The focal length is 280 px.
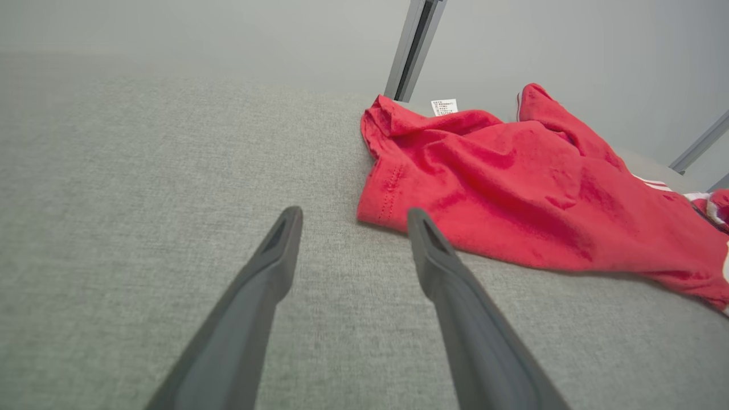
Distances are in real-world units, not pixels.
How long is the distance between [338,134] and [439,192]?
0.110 m

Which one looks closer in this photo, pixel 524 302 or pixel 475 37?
pixel 524 302

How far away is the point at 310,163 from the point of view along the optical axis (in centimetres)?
21.2

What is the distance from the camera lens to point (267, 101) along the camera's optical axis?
0.282 metres

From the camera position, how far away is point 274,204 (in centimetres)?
17.4

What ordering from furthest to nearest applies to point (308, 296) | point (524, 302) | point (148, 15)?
point (148, 15) → point (524, 302) → point (308, 296)

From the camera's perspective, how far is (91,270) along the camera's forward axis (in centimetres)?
12.1

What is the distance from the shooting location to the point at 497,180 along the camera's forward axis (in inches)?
8.18

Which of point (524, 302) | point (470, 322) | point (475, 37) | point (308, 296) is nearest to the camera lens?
point (470, 322)

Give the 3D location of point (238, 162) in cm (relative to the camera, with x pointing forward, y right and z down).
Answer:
(19.7, -8.8, -2.5)

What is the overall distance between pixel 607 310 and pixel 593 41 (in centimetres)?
74.3

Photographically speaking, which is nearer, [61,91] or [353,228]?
[353,228]

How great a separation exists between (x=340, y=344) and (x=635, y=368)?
17.0 centimetres

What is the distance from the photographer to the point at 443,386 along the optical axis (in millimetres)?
121

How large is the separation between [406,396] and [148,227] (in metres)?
0.150

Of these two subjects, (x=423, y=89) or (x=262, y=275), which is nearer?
(x=262, y=275)

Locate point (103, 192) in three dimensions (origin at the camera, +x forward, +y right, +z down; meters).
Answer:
(0.153, -0.147, -0.002)

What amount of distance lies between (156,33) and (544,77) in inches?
34.24

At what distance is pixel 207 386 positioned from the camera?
0.052 meters

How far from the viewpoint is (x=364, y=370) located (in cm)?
11.9

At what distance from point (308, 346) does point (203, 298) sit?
0.052 metres

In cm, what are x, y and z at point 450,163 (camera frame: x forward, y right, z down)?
(22.6, 7.0, -2.7)

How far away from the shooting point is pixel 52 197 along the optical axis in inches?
5.63
